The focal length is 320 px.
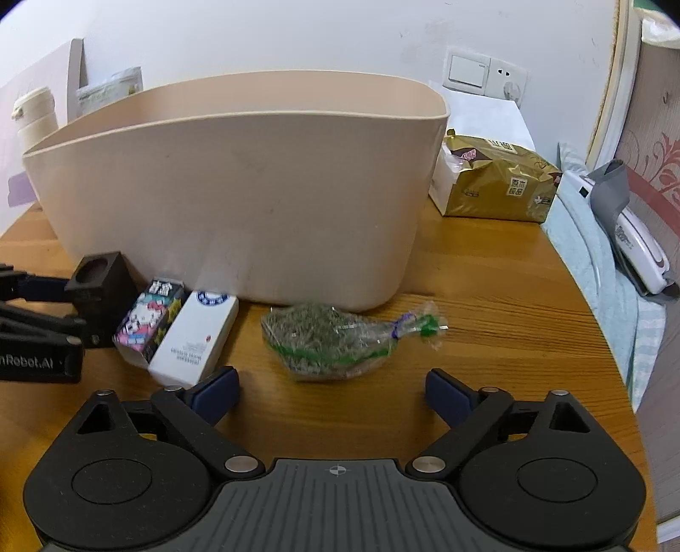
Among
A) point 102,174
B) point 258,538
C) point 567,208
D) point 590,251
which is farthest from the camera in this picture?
point 567,208

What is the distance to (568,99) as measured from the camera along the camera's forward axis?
436 mm

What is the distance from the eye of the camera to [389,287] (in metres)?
0.173

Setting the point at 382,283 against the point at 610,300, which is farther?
the point at 610,300

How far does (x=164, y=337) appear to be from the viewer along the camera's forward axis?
0.514 feet

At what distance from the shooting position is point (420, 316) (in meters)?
0.133

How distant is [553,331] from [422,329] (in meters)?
0.130

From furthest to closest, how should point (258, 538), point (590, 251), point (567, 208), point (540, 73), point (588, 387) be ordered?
1. point (540, 73)
2. point (567, 208)
3. point (590, 251)
4. point (588, 387)
5. point (258, 538)

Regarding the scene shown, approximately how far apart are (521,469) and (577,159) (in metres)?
0.747

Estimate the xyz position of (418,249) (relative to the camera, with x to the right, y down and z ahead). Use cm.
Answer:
(6.3, -3.8, 24.0)

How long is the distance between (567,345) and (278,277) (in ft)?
0.642

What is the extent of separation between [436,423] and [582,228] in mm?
328

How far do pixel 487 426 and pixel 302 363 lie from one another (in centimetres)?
8.2

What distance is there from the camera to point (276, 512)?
0.044 meters

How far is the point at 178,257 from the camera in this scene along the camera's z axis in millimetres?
158

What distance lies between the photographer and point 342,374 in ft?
0.435

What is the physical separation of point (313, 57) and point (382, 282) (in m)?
0.521

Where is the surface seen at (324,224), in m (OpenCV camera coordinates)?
(-0.005, -0.031, 0.132)

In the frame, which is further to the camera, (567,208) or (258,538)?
(567,208)

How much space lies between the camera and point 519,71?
42.2 centimetres

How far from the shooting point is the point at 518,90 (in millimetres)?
447

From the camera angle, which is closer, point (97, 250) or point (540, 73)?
point (97, 250)

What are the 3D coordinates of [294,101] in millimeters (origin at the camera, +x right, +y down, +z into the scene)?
(-41, -187, 257)
